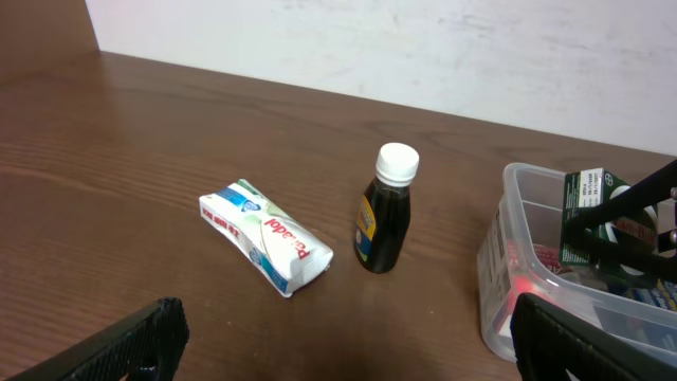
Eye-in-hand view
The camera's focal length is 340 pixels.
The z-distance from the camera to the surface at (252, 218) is 29 cm.
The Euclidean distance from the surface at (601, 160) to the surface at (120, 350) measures 64 cm.
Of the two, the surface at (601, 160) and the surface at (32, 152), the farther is the surface at (601, 160).
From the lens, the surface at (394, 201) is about 26 cm away.
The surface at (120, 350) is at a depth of 7 cm.
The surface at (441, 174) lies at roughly 44 cm from the camera.
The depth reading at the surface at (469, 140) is 52 cm.
